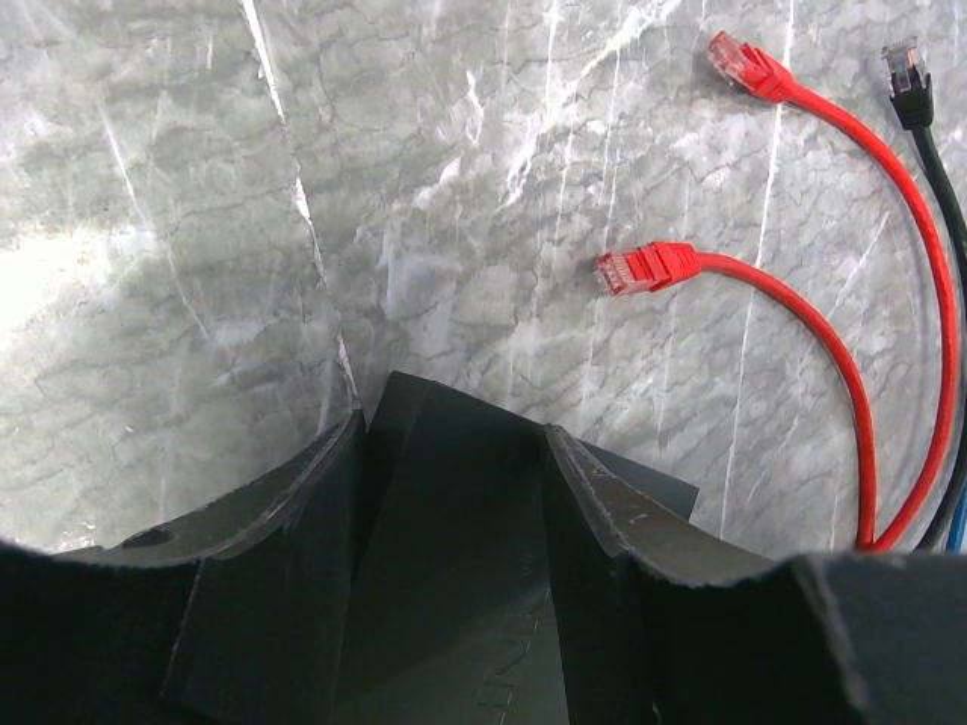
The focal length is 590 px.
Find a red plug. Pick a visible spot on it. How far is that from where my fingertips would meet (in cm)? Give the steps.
Where the fingertips would meet: at (457, 436), depth ≈ 14.9 cm
Red plug: at (744, 64), depth ≈ 20.2 cm
Forward = object depth - fingertip depth = 20.2 - 14.9 = 5.3 cm
Right of the fingertips ≈ 9.6 cm
Down from the fingertips ≈ -12.2 cm
Distance = sqrt(forward^2 + right^2 + down^2) = sqrt(5.3^2 + 9.6^2 + (-12.2)^2) = 16.4 cm
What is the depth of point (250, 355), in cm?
14.1
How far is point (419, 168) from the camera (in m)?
0.157
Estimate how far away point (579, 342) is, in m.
0.187
